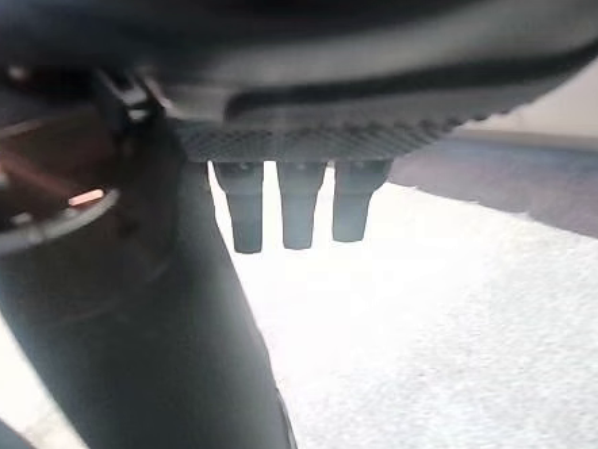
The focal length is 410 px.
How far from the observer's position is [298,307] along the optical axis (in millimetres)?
807

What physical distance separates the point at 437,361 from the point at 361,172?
0.516 metres

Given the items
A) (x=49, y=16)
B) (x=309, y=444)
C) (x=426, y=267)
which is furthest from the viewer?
(x=426, y=267)

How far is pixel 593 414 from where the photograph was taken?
0.415 meters

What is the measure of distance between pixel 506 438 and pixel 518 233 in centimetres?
37.2

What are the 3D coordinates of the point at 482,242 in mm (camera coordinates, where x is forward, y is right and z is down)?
(722, 309, 33)

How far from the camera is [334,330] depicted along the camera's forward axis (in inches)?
27.58

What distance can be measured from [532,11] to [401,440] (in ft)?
1.713

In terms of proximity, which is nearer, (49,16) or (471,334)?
(49,16)

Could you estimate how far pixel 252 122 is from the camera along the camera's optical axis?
0.198ft

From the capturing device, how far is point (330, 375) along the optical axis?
616 millimetres

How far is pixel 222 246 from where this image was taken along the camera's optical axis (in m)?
0.061

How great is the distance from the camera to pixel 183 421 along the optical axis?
2.24 inches

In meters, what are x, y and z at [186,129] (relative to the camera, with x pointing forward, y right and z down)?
(0.062, -0.017, -0.014)

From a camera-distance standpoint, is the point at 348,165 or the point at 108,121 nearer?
the point at 108,121

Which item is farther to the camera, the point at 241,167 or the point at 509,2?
the point at 241,167

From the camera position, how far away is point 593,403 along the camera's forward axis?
16.69 inches

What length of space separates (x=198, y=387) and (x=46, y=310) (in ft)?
0.076

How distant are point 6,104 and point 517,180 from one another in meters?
0.906

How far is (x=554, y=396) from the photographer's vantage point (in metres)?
0.447

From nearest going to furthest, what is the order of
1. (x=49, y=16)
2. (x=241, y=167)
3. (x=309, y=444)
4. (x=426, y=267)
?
1. (x=49, y=16)
2. (x=241, y=167)
3. (x=309, y=444)
4. (x=426, y=267)

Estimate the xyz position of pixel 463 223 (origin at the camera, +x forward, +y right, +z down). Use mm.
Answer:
(792, 303, 1)

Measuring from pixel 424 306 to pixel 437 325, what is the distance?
50mm
